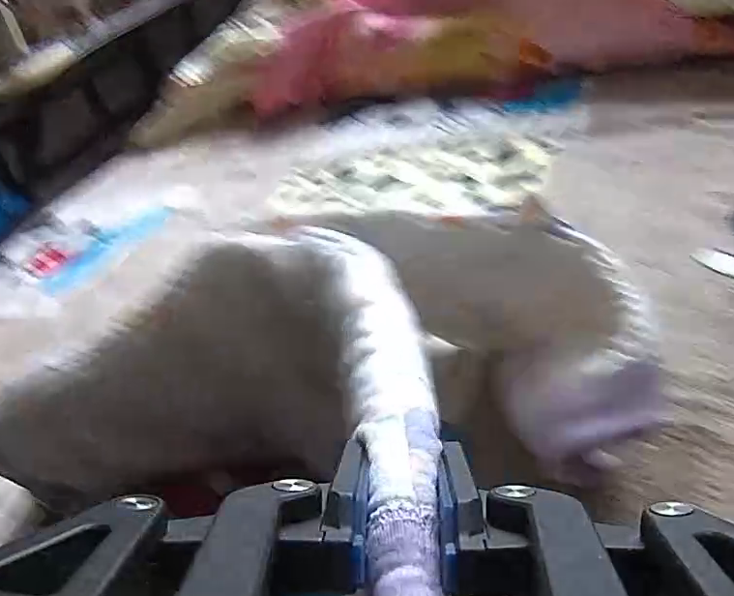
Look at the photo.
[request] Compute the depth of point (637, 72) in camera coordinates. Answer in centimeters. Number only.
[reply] 70.5
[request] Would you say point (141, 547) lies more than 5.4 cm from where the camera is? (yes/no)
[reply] yes
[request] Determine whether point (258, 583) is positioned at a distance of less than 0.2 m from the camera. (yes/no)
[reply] yes
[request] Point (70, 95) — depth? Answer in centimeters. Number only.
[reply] 213.0
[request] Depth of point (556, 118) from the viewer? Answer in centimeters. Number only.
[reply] 67.9
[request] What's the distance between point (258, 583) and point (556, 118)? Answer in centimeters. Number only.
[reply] 67.1
